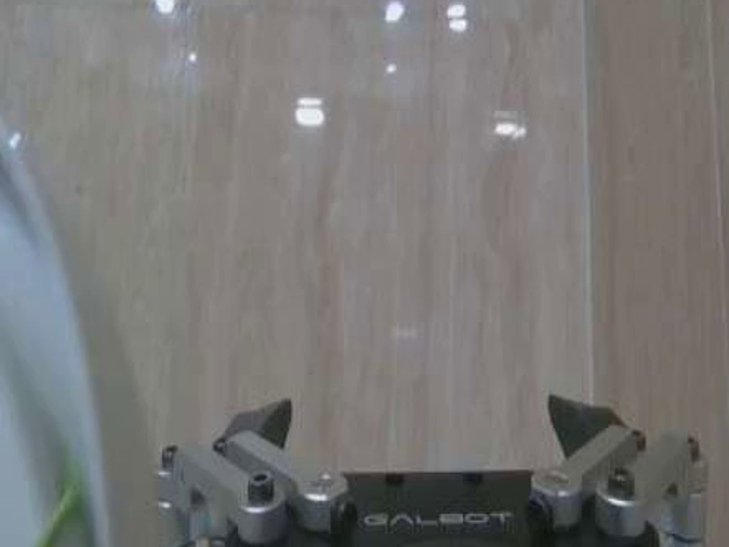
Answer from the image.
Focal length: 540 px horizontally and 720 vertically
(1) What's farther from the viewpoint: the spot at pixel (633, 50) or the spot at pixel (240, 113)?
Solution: the spot at pixel (240, 113)
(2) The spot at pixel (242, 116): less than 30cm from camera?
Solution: No.
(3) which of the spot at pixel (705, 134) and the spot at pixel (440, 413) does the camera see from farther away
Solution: It would be the spot at pixel (440, 413).
